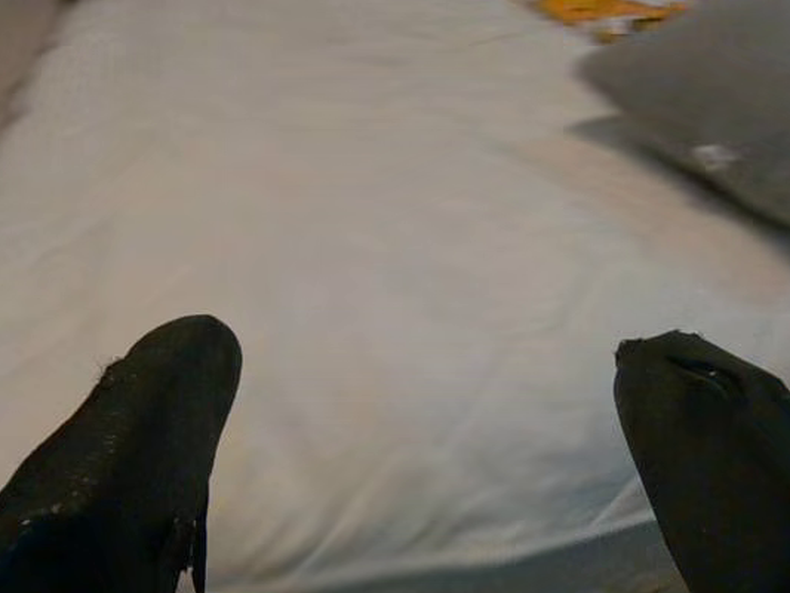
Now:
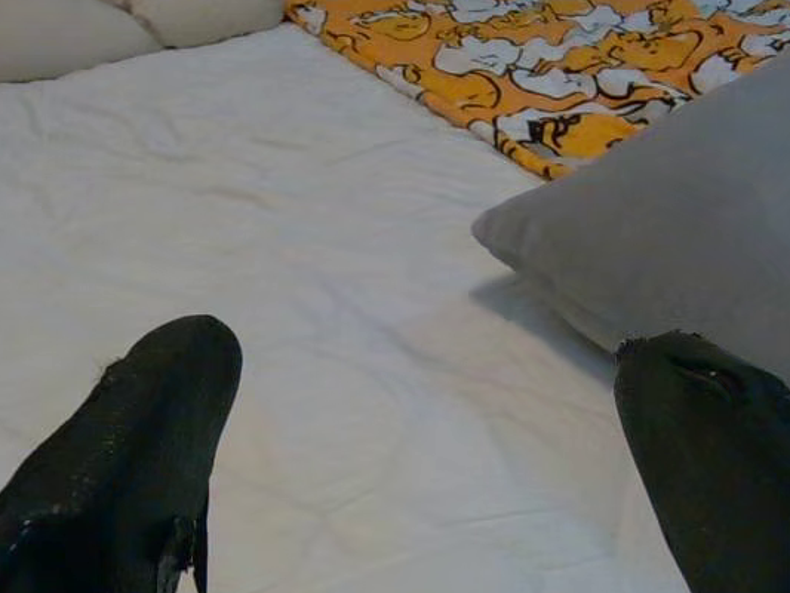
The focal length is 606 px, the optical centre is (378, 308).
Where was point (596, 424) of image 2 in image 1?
[649, 202]
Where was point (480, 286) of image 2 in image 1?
[573, 125]
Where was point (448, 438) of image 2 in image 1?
[539, 202]
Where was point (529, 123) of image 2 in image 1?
[629, 22]
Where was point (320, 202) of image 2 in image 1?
[449, 71]
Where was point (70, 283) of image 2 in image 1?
[261, 111]
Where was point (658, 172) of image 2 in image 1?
[718, 13]
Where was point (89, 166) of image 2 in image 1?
[264, 43]
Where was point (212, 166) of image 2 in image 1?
[361, 46]
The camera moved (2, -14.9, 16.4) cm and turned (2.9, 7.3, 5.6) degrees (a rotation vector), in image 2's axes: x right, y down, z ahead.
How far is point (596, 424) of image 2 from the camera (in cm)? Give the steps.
Match in image 1: (649, 202)
Lens distortion: small
With the camera's turn undone = (649, 202) rotated by (-2.9, -7.3, -5.6) degrees = (550, 217)
Disparity in y = 217 − 424 = -207 px
Pixels from centre = 217 − 308 = -91 px
Depth = (focal length × move down − pixels from centre × move ahead) / disparity = (606 × (-14.9) − (-91) × 16.4) / (-207) = (-9029.4 − (-1492.4)) / (-207) = -7537 / (-207) = 36.4 cm
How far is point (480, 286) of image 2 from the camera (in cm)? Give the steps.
Match in image 1: (573, 125)
Lens distortion: small
With the camera's turn undone = (573, 125) rotated by (-2.9, -7.3, -5.6) degrees = (472, 149)
Disparity in y = 149 − 286 = -137 px
Pixels from centre = 149 − 308 = -159 px
Depth = (focal length × move down − pixels from centre × move ahead) / disparity = (606 × (-14.9) − (-159) × 16.4) / (-137) = (-9029.4 − (-2607.6)) / (-137) = -6421.8 / (-137) = 46.9 cm
